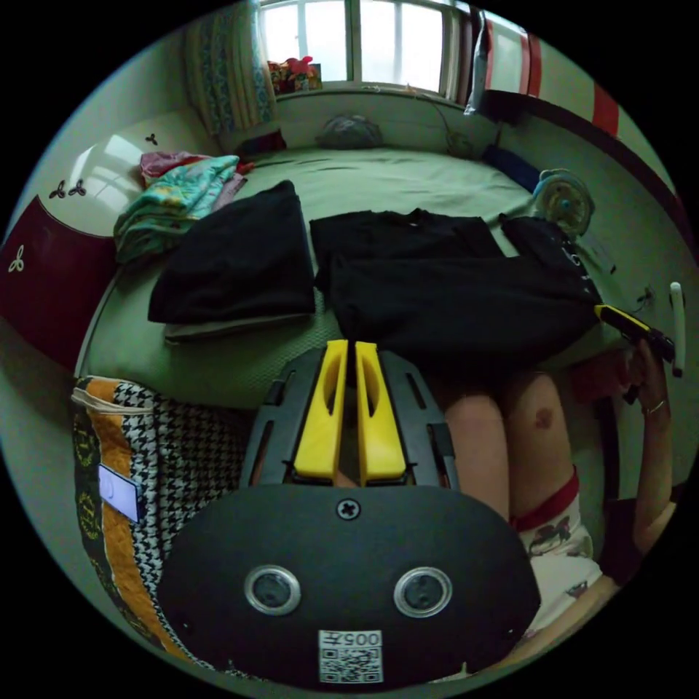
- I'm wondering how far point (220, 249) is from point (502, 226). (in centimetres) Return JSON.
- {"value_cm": 114.4}
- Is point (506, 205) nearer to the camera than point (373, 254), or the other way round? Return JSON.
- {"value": "point (373, 254)"}
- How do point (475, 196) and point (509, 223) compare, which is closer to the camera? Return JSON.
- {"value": "point (509, 223)"}
